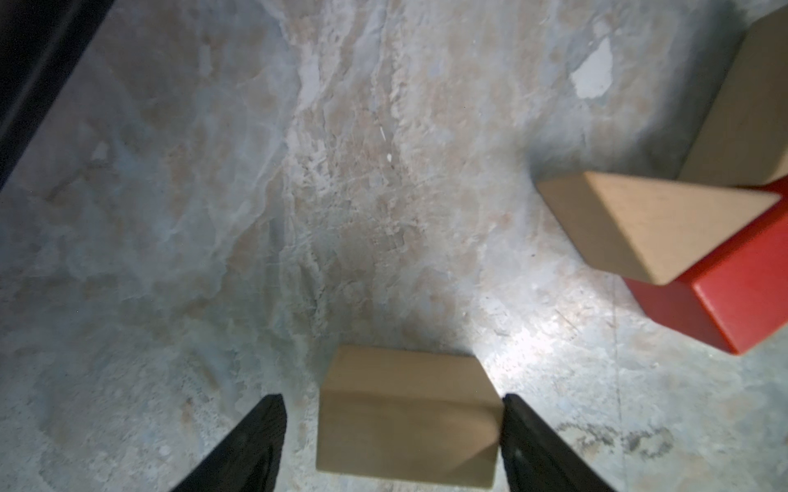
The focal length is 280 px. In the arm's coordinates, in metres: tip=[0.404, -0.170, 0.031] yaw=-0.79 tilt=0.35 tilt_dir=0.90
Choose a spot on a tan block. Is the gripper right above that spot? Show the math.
Tan block: at (411, 408)
Spot straight below the gripper: (389, 407)
Error right in the image ≈ 0.008 m
Error up in the image ≈ 0.005 m
Image right, in the arm's axes = (cos(yaw), sin(yaw)) = (cos(-0.79), sin(-0.79)) = (0.704, -0.710)
Image up, in the arm's axes = (-sin(yaw), cos(yaw)) = (0.710, 0.704)
Move = error right × image right + error up × image up = 0.008 × (0.704, -0.710) + 0.005 × (0.710, 0.704) = (0.009, -0.002) m
Target = tip + move = (0.404, -0.170) + (0.009, -0.002) = (0.413, -0.172) m
Length of the move = √(0.009² + (-0.002)²) = 0.009 m
Lined up (within 0.02 m)? 0.009 < 0.02, so yes
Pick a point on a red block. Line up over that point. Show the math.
Red block: at (710, 291)
Spot straight below the gripper: (389, 407)
Error right in the image ≈ 0.097 m
Error up in the image ≈ 0.039 m
Image right, in the arm's axes = (cos(yaw), sin(yaw)) = (cos(-0.79), sin(-0.79)) = (0.704, -0.710)
Image up, in the arm's axes = (-sin(yaw), cos(yaw)) = (0.710, 0.704)
Move = error right × image right + error up × image up = 0.097 × (0.704, -0.710) + 0.039 × (0.710, 0.704) = (0.096, -0.041) m
Target = tip + move = (0.404, -0.170) + (0.096, -0.041) = (0.500, -0.211) m
Length of the move = √(0.096² + (-0.041)²) = 0.104 m
Already lined up (within 0.02 m)? 0.104 ≥ 0.02, so no
